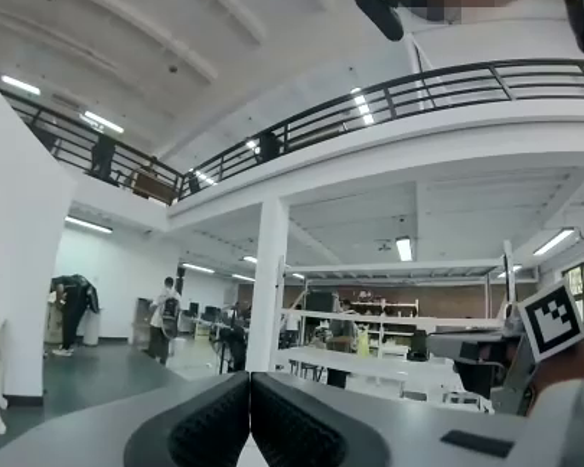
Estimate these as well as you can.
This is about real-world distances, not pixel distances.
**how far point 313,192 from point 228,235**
9.6 feet.

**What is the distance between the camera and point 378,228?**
12.1 feet.

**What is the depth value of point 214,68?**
14.5 feet.

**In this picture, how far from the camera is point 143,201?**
11.2 feet.

